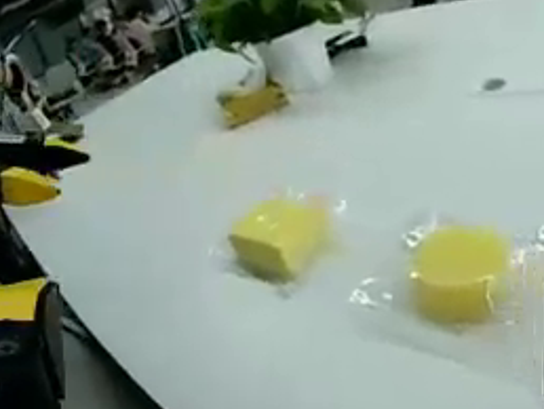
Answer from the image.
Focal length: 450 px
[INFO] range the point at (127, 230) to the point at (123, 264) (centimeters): 10
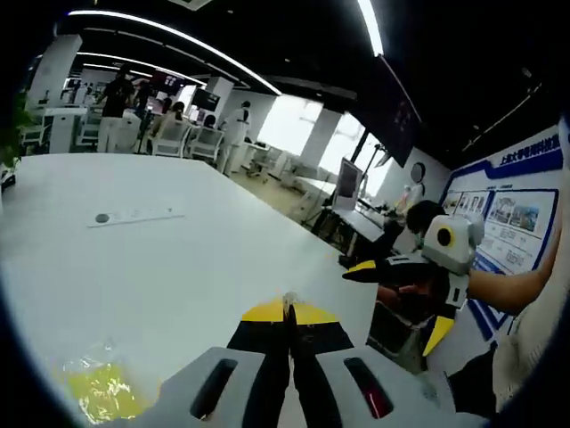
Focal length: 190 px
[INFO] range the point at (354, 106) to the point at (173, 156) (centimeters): 254
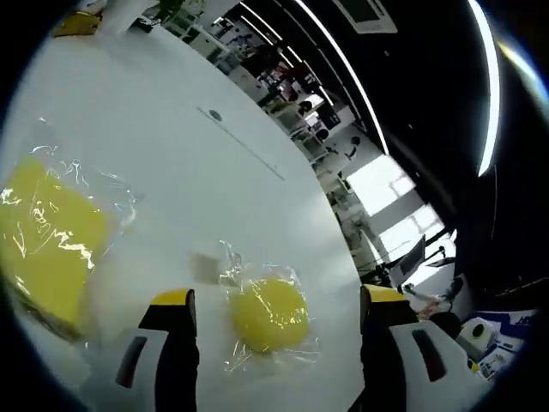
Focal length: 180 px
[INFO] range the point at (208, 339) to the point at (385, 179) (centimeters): 588
